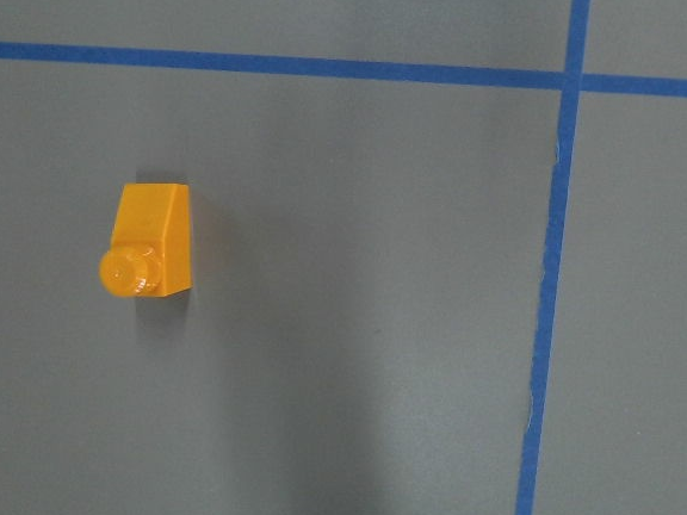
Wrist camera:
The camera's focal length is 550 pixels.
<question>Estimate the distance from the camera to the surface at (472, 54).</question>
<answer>31.4 centimeters</answer>
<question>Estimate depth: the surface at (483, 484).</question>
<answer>33.6 centimeters</answer>
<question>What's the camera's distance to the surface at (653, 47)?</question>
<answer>30.4 centimeters</answer>
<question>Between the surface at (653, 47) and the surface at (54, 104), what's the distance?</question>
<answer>35.2 centimeters</answer>
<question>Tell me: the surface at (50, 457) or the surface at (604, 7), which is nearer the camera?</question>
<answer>the surface at (604, 7)</answer>
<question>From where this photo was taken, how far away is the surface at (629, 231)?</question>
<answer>31.4 centimeters</answer>
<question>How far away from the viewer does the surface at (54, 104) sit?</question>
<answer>34.0 centimeters</answer>
